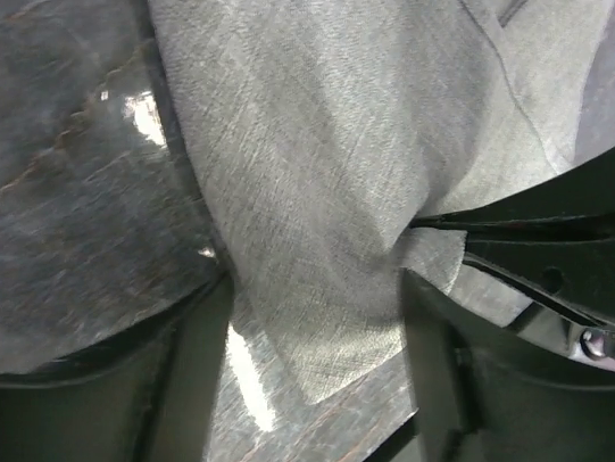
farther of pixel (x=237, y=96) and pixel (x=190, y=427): Pixel (x=237, y=96).
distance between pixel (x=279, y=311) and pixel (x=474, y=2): 14 cm.
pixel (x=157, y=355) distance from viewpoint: 8 cm.
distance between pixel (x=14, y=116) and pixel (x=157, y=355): 7 cm.
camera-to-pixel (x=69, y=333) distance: 13 cm.
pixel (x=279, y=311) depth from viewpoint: 15 cm.
